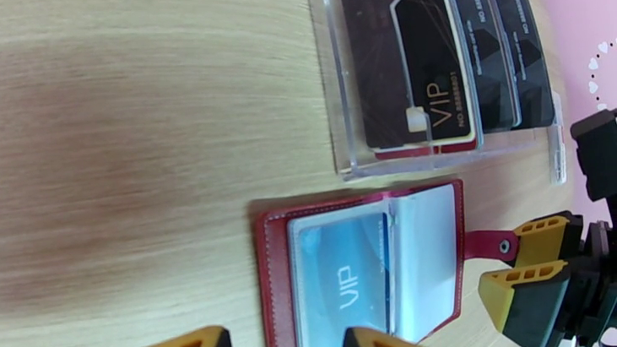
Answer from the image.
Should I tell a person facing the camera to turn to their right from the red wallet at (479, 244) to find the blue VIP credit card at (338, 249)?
yes
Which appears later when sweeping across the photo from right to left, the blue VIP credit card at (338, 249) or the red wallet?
the blue VIP credit card
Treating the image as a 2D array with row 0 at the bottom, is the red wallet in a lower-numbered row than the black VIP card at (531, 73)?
yes
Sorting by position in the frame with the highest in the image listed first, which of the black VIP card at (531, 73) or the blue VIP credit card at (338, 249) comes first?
the black VIP card
